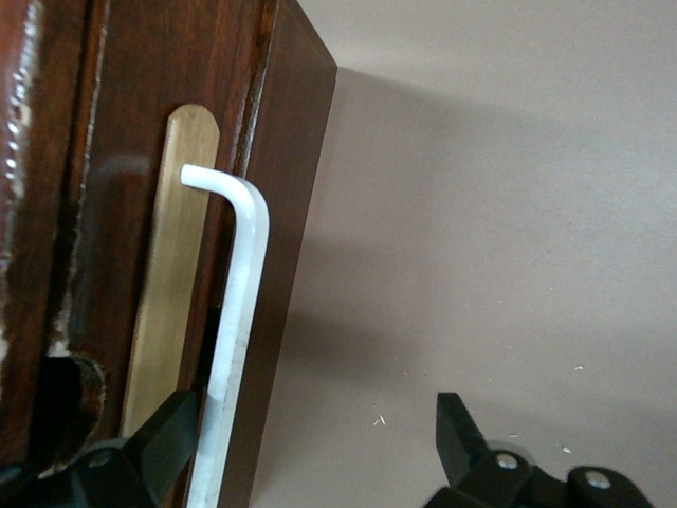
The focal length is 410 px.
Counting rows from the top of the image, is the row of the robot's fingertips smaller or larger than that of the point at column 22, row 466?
smaller
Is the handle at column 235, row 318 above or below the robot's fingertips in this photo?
above
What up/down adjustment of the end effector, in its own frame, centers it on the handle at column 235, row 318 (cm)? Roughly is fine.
up by 4 centimeters
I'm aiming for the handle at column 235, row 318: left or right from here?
left
